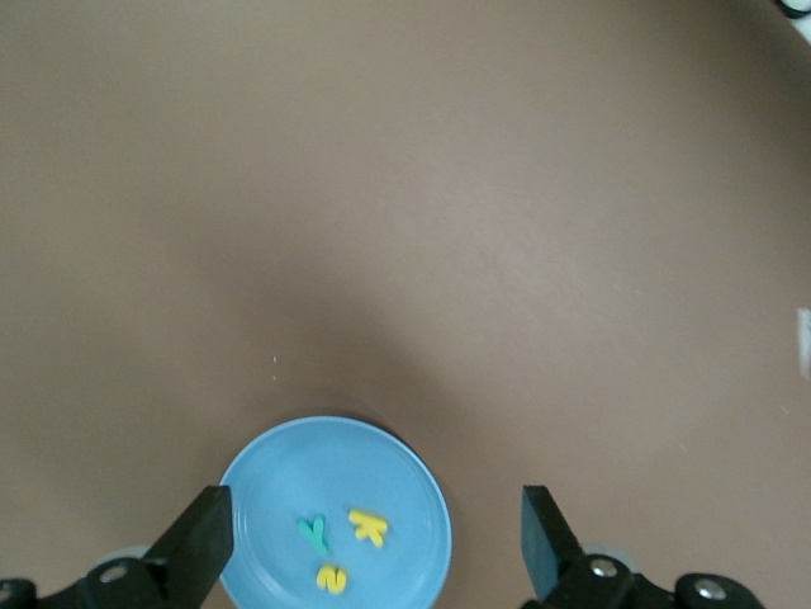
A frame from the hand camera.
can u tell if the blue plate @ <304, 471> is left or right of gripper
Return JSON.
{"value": "left"}
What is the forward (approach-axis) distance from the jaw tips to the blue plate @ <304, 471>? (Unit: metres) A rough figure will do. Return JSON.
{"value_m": 0.24}
